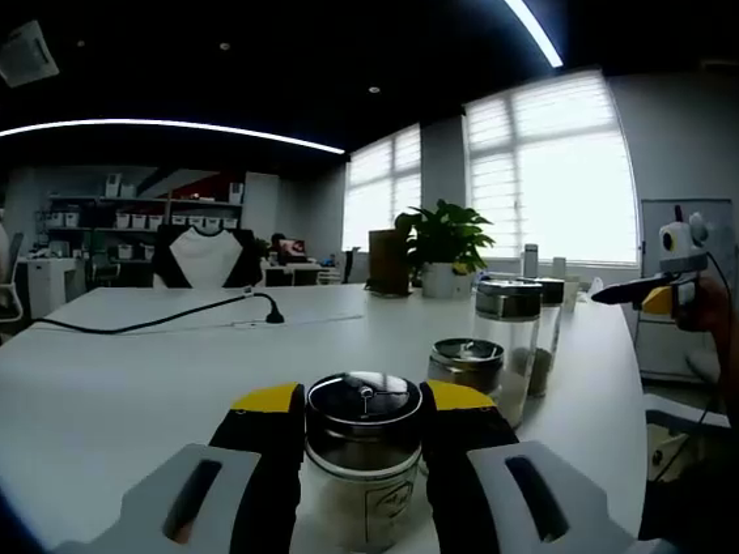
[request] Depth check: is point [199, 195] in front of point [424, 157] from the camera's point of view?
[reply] nope
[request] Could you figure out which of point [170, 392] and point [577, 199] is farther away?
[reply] point [577, 199]
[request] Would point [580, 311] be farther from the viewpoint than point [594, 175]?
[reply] nope
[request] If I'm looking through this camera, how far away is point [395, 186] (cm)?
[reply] 368 cm
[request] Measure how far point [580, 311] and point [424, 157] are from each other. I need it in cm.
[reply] 294 cm
